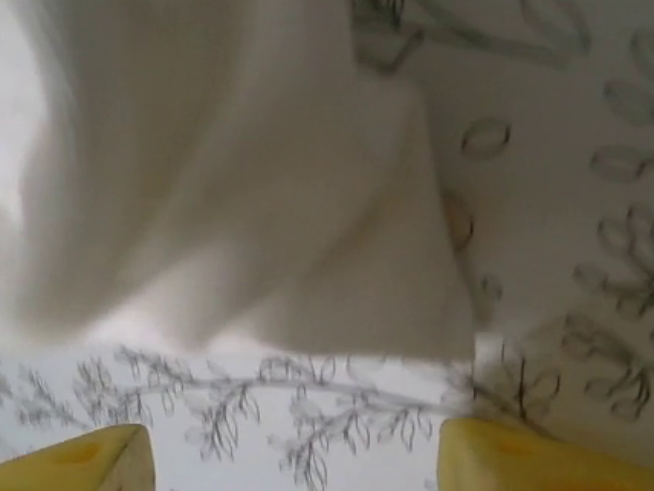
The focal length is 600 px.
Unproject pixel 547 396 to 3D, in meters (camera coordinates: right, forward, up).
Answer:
(0.032, 0.090, -0.022)

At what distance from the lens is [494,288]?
8.7cm

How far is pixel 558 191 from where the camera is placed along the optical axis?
7.7 centimetres

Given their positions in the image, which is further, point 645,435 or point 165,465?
point 165,465

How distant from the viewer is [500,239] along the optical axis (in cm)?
8.4

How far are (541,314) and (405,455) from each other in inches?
1.54

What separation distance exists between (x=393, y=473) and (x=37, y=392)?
11.3cm

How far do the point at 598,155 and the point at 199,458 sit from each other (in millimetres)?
110

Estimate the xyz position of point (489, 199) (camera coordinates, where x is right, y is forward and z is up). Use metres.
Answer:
(0.022, 0.082, 0.006)

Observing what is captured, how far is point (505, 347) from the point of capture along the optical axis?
90 millimetres

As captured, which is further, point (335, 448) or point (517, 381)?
point (335, 448)

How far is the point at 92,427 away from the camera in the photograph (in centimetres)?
16.1

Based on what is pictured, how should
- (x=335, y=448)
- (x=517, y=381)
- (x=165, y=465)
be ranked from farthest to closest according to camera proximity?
(x=165, y=465) > (x=335, y=448) > (x=517, y=381)

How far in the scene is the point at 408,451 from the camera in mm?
107

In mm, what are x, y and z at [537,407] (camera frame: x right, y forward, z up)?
(31, 91, -24)

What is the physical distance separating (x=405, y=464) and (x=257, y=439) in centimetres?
3.4

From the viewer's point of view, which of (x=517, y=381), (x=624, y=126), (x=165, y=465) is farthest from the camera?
(x=165, y=465)

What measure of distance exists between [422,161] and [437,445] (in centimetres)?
5.0

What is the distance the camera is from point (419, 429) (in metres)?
0.104

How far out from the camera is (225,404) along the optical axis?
128 mm

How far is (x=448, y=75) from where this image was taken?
78mm

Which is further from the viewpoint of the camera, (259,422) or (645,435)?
(259,422)

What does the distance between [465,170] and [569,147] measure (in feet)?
0.044
